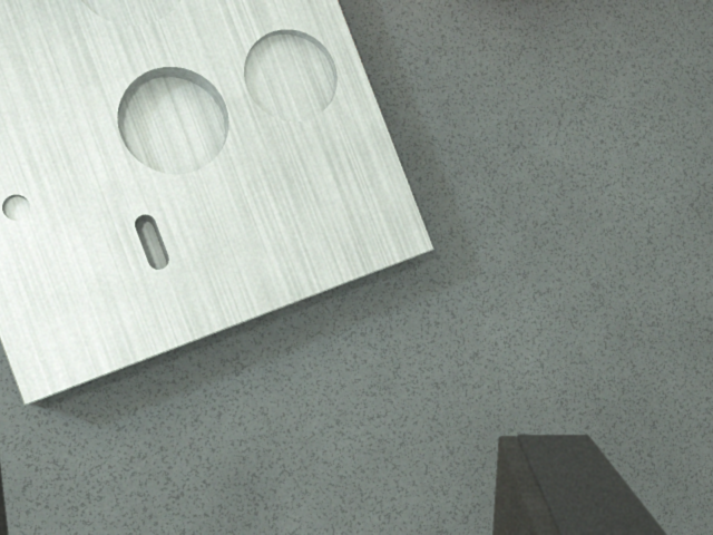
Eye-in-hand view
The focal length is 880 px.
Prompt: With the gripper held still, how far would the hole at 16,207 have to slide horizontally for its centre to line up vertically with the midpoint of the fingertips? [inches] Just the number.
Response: 3.7

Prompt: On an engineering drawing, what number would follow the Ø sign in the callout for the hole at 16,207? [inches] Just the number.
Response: 0.4

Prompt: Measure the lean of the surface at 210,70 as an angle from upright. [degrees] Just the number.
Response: 90

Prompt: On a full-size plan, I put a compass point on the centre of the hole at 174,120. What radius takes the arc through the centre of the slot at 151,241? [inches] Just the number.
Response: 1.9

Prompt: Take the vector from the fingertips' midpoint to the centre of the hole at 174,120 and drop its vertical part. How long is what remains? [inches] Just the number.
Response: 4.5

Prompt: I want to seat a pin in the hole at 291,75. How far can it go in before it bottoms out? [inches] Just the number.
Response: 0.2

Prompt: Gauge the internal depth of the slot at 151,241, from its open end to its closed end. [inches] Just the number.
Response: 0.5

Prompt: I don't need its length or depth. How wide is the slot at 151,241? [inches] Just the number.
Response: 0.3

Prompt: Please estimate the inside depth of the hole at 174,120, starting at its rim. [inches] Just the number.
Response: 0.5

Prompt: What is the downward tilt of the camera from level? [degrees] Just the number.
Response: 72

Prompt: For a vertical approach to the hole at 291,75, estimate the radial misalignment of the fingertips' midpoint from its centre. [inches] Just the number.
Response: 5.7

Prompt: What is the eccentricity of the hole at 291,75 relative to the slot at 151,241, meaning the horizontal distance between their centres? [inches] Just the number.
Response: 3.4

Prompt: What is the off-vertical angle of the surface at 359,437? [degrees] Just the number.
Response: 90

